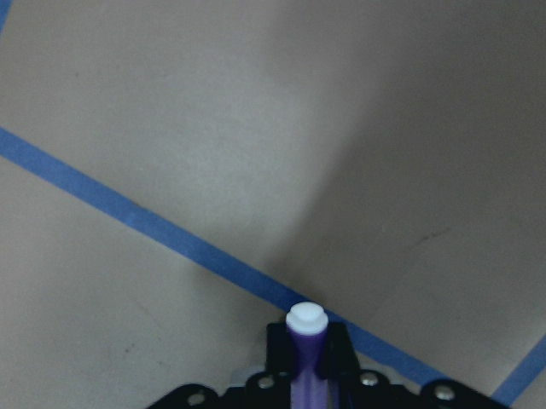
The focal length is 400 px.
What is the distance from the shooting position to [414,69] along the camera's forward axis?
13.3 cm

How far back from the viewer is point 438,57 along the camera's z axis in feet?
0.43

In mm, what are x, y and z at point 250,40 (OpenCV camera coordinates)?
(-8, -56, 133)

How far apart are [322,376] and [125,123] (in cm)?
10.8

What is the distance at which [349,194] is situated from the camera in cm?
14.6

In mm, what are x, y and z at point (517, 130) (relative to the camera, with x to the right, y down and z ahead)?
(84, -26, 137)

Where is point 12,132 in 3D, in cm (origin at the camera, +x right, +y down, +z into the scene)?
(-9.6, -2.7, 14.4)

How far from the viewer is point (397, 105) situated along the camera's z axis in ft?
0.45

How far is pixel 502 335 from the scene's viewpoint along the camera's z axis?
0.16m

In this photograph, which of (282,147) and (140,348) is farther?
(140,348)

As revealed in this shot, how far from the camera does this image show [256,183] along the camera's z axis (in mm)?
146

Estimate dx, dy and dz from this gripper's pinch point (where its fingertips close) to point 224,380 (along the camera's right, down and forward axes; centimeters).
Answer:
(-3.4, 1.8, 1.0)

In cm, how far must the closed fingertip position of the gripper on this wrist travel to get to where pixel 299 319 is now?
2.2

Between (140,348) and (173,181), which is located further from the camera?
(140,348)

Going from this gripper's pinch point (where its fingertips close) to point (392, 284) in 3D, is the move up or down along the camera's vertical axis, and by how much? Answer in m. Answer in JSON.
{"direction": "up", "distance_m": 0.027}

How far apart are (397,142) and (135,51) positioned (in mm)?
96

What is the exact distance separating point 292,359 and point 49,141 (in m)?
0.12

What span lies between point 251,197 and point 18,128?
89 mm

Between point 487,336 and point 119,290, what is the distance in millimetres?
150

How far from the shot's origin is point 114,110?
141 millimetres

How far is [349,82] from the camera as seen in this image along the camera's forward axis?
13.5cm

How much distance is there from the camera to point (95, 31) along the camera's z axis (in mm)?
134

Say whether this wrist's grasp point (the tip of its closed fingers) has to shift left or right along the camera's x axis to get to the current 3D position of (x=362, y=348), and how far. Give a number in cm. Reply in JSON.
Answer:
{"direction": "right", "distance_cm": 2.3}

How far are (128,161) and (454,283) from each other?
13.2 cm

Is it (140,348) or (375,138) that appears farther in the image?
(140,348)
